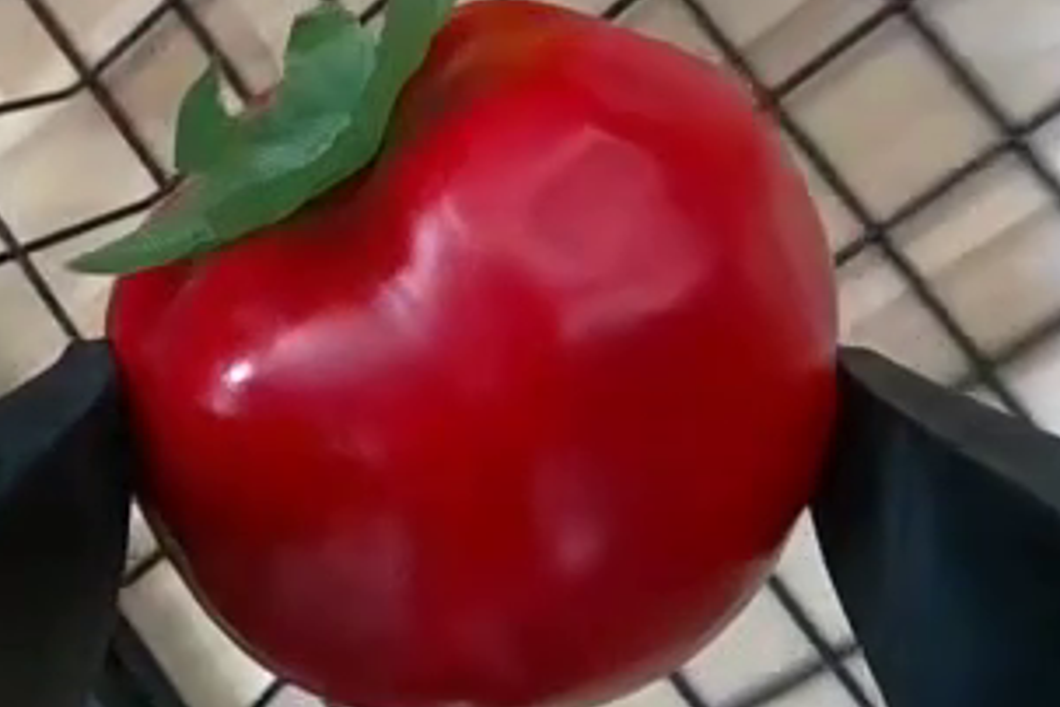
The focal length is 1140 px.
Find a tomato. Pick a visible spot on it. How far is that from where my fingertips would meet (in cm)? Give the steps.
Where the fingertips would meet: at (475, 390), depth ≈ 11.0 cm
Tomato: at (474, 365), depth ≈ 8.4 cm
Ahead = object depth - fingertip depth = 8.4 - 11.0 = -2.6 cm
Right of the fingertips ≈ -0.2 cm
Down from the fingertips ≈ -0.6 cm
Distance = sqrt(ahead^2 + right^2 + down^2) = sqrt((-2.6)^2 + (-0.2)^2 + (-0.6)^2) = 2.7 cm
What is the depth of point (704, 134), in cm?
9.1
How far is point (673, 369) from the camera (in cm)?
8.5
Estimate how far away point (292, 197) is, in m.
0.089
